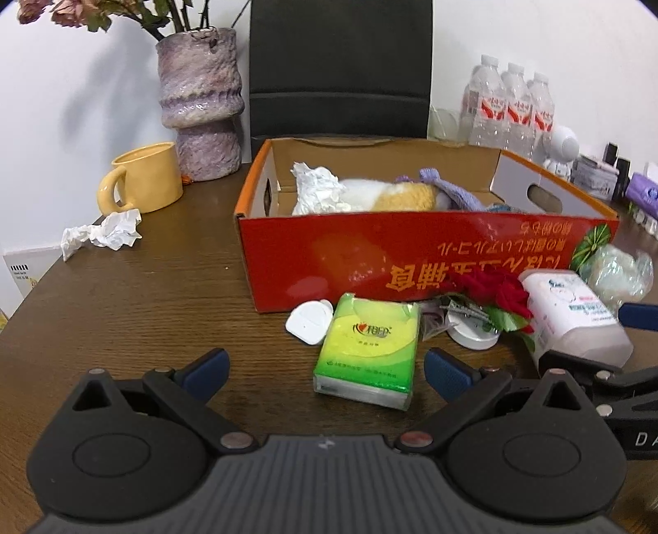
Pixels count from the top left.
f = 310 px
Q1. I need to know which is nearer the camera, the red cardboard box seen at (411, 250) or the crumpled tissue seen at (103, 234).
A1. red cardboard box

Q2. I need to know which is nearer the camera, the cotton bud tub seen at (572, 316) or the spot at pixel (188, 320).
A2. cotton bud tub seen at (572, 316)

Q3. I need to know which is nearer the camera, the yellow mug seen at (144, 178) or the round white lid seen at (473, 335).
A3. round white lid

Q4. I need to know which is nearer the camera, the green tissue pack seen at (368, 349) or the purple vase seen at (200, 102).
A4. green tissue pack

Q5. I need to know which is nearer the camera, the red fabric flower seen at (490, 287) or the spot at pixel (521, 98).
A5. red fabric flower seen at (490, 287)

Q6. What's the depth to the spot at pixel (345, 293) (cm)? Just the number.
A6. 19.2

